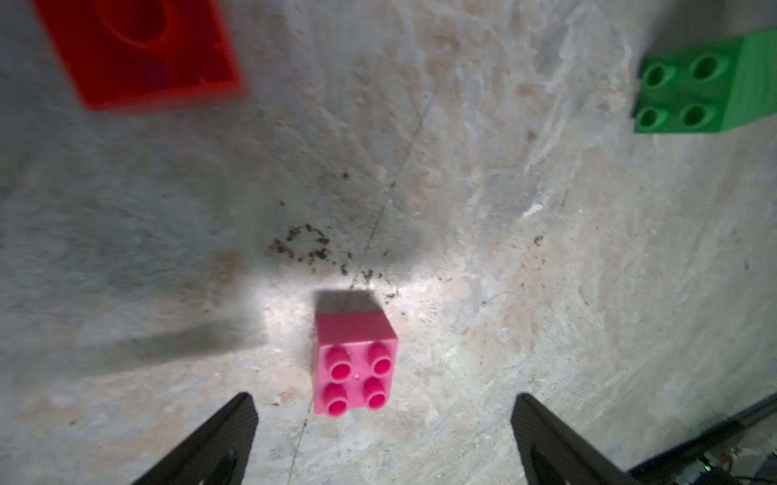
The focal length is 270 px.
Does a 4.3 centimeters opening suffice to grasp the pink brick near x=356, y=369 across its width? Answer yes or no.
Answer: yes
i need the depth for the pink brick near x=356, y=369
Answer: Approximately 10.9 centimeters.
